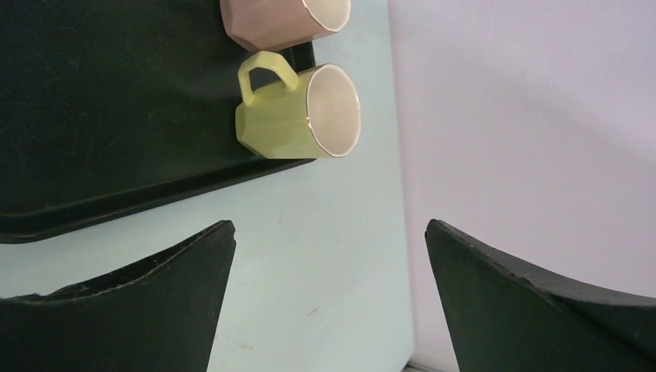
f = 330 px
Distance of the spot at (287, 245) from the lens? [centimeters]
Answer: ~40.8 cm.
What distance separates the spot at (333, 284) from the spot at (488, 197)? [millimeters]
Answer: ~323 mm.
